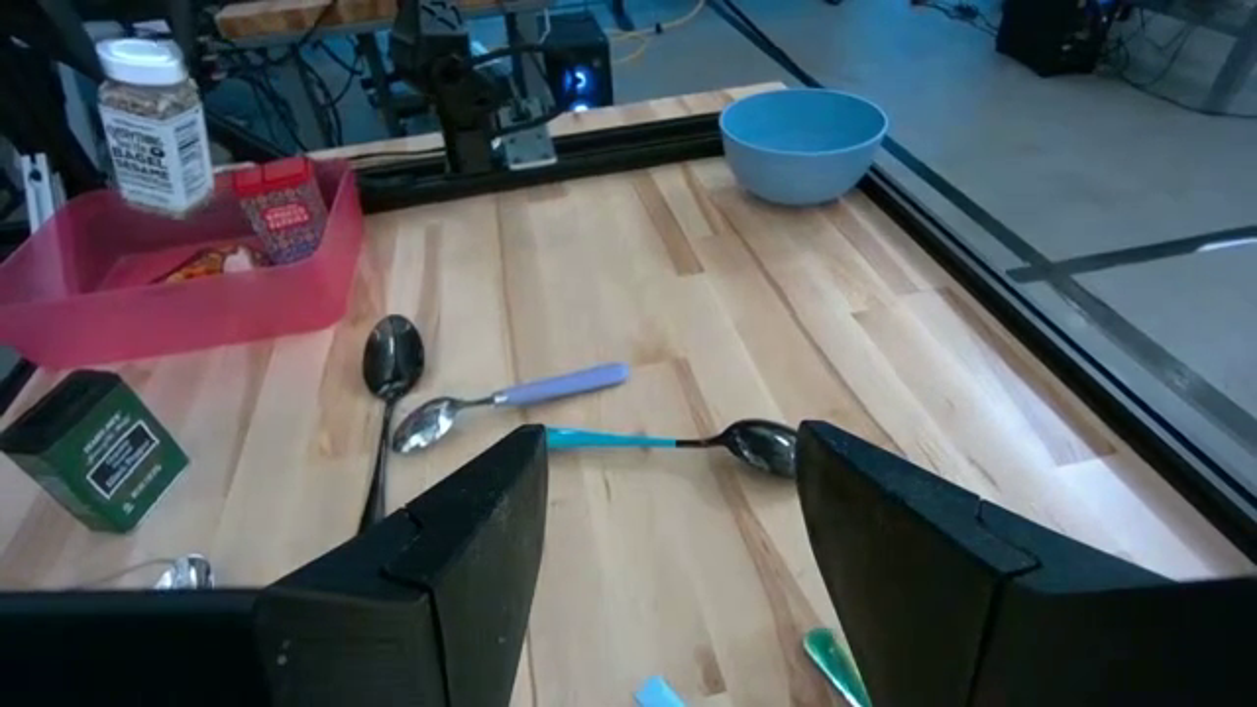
Measure the jar near (150, 97) for me, longest side.
[a] 20 centimeters
[b] 39 centimeters
[c] 10 centimeters
=> c
Camera-to-blue handle near (609, 374) range?
[a] 139 centimeters
[b] 44 centimeters
[c] 78 centimeters
=> b
Which is closer to where the photo was taken from, the jar near (150, 97) or the pink bin near (85, 313)?
[a] the jar
[b] the pink bin
=> a
